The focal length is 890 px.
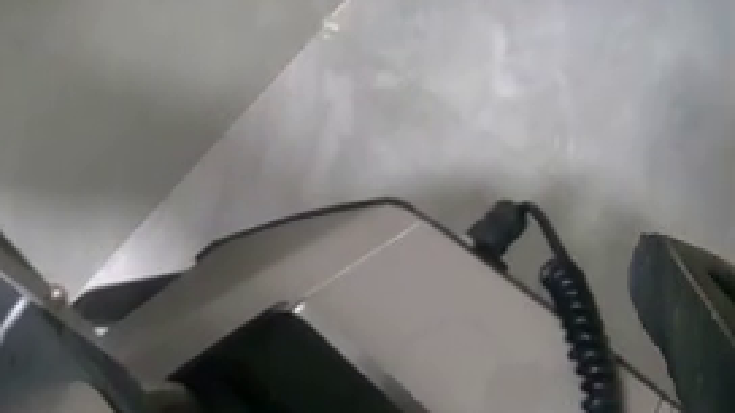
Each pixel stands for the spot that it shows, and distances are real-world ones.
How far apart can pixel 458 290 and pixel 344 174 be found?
34.0 centimetres

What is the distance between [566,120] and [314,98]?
0.258 meters

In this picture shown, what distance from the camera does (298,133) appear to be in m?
0.929

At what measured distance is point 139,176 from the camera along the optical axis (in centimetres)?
93.2

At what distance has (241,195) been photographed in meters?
0.926

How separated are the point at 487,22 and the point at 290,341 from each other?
451mm

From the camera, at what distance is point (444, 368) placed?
55.1cm

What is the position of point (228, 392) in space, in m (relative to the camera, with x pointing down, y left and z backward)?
(0.125, 0.093, -0.576)

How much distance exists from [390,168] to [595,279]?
22.1cm

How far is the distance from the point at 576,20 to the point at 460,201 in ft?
0.663

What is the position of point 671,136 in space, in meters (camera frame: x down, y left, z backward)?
(-0.057, -0.250, -0.793)

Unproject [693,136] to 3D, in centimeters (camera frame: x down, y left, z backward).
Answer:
(-5.6, -26.5, -78.8)

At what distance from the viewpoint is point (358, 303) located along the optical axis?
581mm

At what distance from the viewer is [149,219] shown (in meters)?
0.967

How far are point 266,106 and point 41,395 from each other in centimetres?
61.2

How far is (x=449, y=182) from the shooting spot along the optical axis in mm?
844

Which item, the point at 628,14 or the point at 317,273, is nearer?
the point at 317,273

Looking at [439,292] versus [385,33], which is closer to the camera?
[439,292]

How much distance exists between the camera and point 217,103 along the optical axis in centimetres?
94.7

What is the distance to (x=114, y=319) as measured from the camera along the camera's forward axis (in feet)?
2.106
